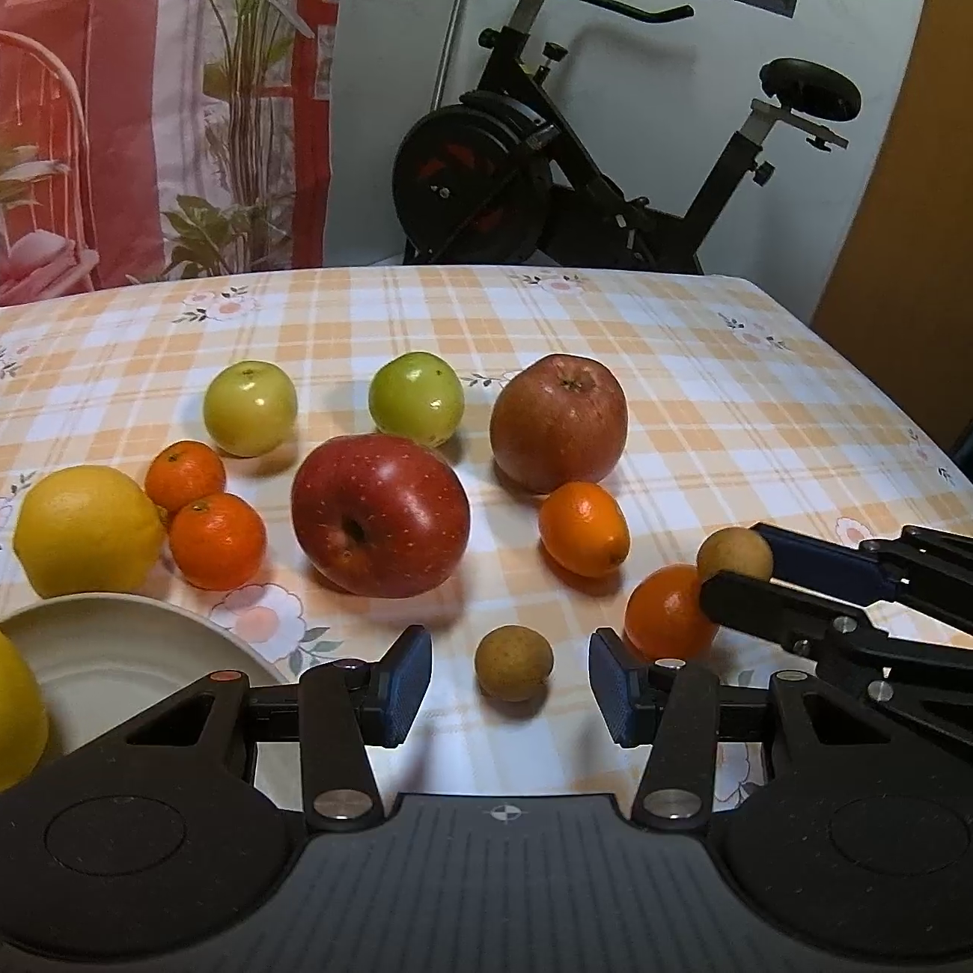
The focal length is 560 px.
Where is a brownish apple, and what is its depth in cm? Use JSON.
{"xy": [558, 420], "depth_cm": 23.6}
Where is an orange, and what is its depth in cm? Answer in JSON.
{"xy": [584, 528], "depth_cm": 21.8}
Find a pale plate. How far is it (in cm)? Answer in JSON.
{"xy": [105, 656], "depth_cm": 16.0}
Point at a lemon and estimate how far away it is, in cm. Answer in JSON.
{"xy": [89, 528], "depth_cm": 16.1}
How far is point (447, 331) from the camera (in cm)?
36.6
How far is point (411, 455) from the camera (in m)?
0.191
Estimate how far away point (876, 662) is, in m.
0.119
